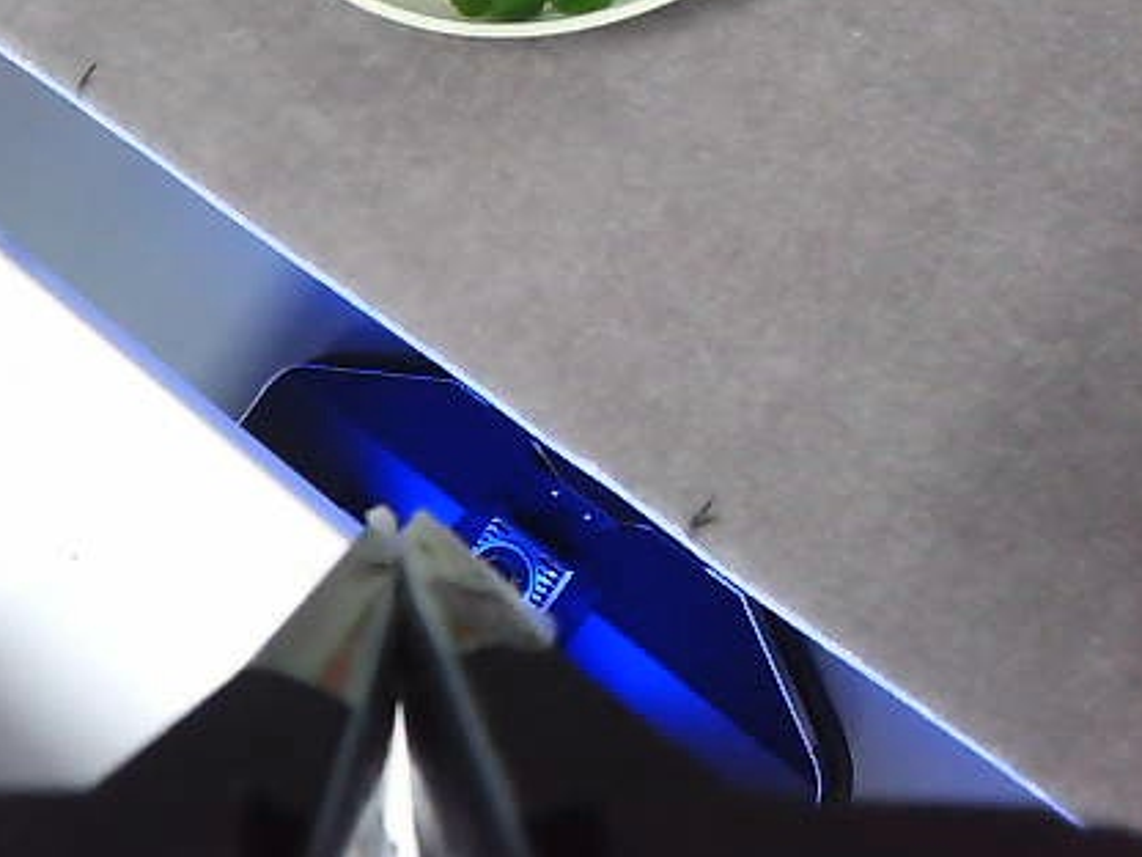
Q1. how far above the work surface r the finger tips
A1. 188 millimetres

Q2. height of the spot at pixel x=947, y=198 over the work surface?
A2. 0 millimetres

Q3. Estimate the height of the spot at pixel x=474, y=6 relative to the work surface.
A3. 15 millimetres

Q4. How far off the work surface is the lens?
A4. 315 millimetres

